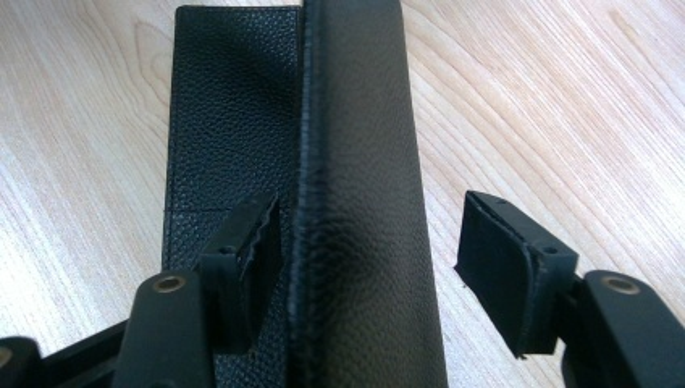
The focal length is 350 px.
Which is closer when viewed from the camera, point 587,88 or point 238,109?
point 238,109

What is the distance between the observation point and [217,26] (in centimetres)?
15.6

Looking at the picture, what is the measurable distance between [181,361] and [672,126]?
24.2cm

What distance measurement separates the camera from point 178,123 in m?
0.13

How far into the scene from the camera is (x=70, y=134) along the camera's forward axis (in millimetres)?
145

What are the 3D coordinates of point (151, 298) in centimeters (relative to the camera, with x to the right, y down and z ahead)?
(-3.6, 1.9, 6.5)

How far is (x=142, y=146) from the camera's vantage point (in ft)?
0.48

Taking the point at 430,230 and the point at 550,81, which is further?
the point at 550,81

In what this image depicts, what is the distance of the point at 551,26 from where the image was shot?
7.49 inches

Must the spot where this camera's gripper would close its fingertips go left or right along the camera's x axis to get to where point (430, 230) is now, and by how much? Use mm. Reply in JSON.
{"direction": "right", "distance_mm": 29}

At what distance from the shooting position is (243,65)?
0.15 metres

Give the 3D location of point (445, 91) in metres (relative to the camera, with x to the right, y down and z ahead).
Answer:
(0.051, -0.050, 0.172)

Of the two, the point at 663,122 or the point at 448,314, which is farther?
the point at 663,122

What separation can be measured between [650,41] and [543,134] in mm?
96

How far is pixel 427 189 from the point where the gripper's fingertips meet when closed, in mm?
53

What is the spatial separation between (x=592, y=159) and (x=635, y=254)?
0.05 m

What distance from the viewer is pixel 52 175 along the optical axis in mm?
140

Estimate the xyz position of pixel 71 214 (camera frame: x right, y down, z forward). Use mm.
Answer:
(-106, 8, 137)

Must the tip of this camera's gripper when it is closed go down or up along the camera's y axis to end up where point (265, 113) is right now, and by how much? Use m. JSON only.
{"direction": "up", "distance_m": 0.038}

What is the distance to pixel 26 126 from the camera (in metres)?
0.14

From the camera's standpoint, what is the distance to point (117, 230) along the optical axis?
13.7 cm

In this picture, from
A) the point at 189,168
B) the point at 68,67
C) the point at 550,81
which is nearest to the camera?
the point at 189,168

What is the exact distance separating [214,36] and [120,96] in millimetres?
48

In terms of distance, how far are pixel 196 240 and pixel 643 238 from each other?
196mm

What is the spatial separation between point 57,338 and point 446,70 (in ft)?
0.65

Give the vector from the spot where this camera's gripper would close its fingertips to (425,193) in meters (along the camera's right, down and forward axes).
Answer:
(0.028, -0.007, 0.043)

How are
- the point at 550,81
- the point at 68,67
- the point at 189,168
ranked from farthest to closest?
the point at 550,81
the point at 68,67
the point at 189,168
